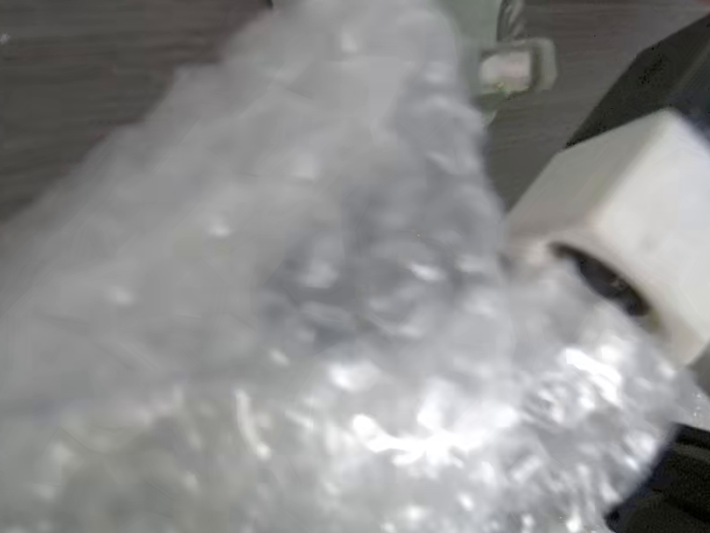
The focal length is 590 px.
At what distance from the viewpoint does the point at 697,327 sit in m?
0.091

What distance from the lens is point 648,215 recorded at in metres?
0.088

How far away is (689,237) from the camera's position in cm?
8.7

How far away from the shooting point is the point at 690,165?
0.085 m

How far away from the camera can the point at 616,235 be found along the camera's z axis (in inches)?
3.49

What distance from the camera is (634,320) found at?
3.66 inches
